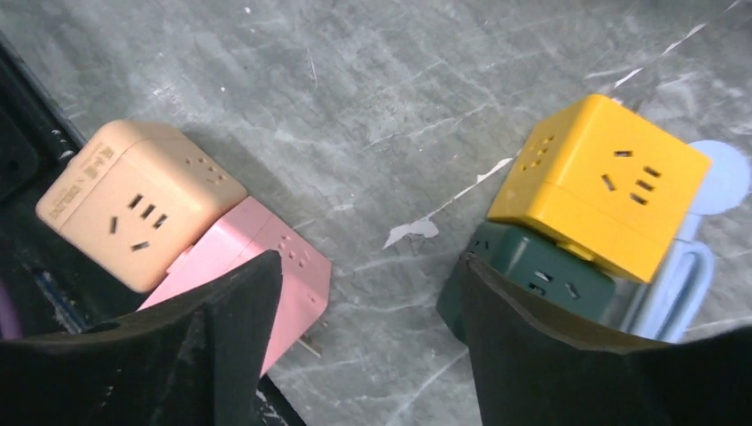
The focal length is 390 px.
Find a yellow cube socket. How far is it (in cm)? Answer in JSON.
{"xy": [601, 185], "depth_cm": 15.4}
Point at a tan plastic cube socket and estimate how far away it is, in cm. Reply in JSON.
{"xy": [142, 191], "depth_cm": 16.0}
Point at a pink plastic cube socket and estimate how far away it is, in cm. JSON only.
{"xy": [249, 231], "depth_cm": 16.5}
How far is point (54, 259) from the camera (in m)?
0.22
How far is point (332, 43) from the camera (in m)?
0.21
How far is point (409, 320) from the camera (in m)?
0.23
